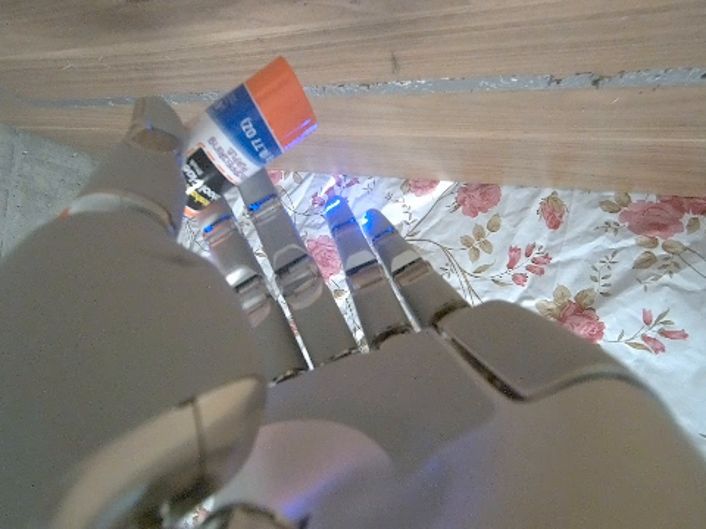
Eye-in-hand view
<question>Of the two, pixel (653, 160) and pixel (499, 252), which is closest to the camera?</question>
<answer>Pixel (653, 160) is the nearer one.</answer>
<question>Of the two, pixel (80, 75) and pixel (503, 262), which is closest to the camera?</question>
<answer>Pixel (80, 75) is the nearer one.</answer>
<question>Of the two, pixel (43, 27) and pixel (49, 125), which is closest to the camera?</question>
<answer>Pixel (43, 27) is the nearer one.</answer>
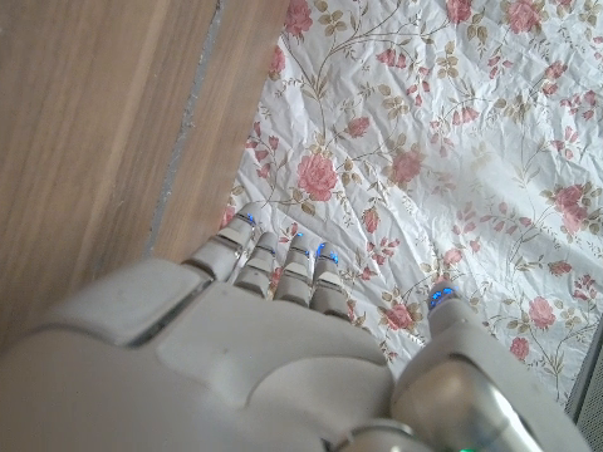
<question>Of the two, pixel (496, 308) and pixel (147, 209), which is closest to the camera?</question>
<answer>Pixel (147, 209) is the nearer one.</answer>
